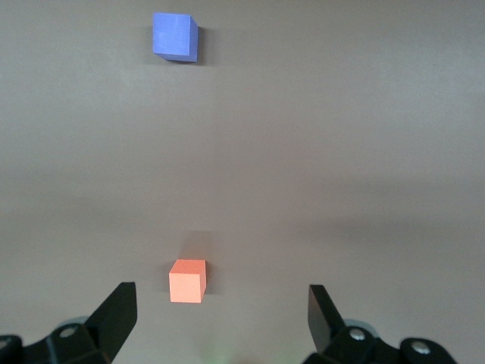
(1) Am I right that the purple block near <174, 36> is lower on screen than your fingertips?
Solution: no
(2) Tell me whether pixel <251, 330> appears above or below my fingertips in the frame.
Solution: below
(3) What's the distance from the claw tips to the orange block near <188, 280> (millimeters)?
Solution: 430 millimeters
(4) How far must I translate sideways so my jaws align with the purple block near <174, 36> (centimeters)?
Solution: left 9.6 centimeters
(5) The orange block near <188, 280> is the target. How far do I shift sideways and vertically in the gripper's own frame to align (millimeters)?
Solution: left 94 millimeters, down 172 millimeters
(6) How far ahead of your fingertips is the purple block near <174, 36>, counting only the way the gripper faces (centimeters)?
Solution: 32.8 centimeters
